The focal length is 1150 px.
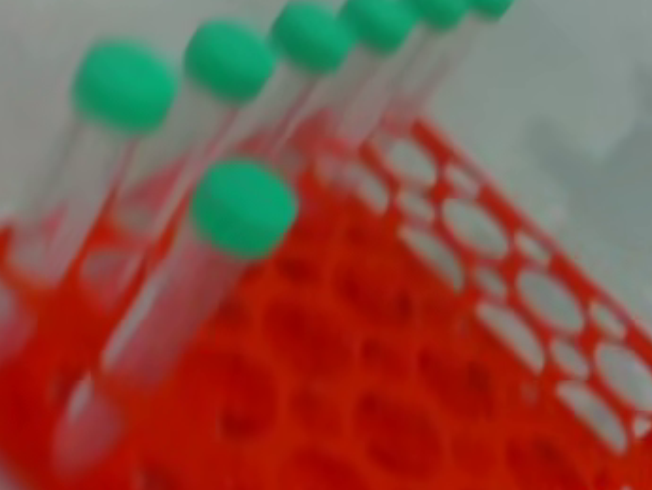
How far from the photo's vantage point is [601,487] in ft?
1.125

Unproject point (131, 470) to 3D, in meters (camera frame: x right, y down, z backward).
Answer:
(-0.047, 0.054, -0.279)

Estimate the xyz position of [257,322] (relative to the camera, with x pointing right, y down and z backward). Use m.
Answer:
(-0.019, 0.021, -0.317)

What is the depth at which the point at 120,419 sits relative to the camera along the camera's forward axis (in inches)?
10.78

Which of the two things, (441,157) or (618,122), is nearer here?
(441,157)

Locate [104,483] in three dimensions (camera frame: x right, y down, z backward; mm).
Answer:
(-54, 58, -282)

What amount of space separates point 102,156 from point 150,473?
0.078 meters

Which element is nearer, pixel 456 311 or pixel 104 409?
pixel 104 409

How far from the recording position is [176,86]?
0.282m

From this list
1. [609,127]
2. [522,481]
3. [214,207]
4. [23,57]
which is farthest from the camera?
[609,127]

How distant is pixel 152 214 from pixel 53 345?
42 millimetres

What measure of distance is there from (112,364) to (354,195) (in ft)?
0.432

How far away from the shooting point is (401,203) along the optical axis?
0.393m

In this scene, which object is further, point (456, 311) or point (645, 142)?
point (645, 142)

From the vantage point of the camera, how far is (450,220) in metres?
0.473

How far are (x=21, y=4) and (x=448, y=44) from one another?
0.161 meters

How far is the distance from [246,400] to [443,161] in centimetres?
14.5

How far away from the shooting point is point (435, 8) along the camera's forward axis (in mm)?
352

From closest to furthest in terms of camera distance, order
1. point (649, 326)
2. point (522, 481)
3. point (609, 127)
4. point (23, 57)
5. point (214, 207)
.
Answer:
point (214, 207) < point (522, 481) < point (23, 57) < point (649, 326) < point (609, 127)

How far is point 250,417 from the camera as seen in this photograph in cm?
29.8

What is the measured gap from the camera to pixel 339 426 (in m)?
0.306

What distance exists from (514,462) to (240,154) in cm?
11.9

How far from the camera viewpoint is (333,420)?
1.005 ft
